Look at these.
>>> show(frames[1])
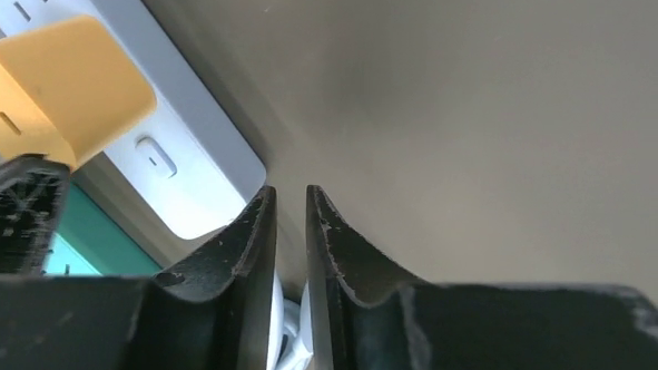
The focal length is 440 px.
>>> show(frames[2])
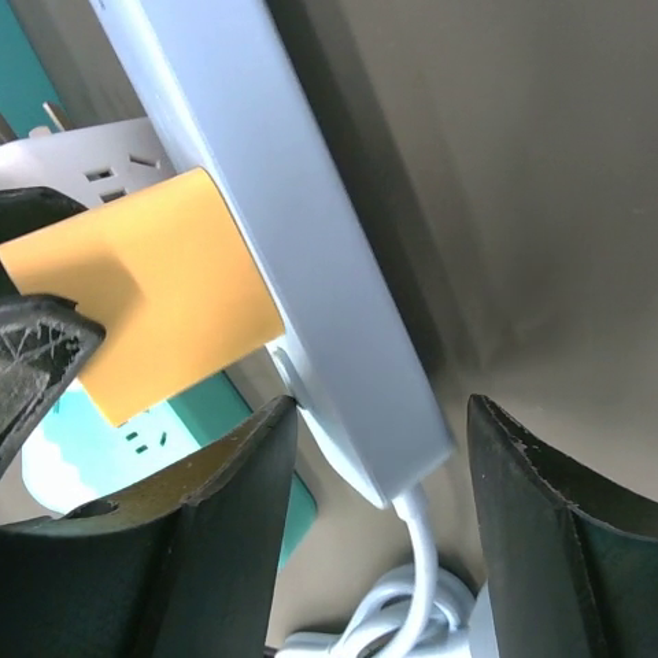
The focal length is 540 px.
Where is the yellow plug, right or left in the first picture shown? left
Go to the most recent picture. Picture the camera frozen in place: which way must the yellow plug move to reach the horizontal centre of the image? right
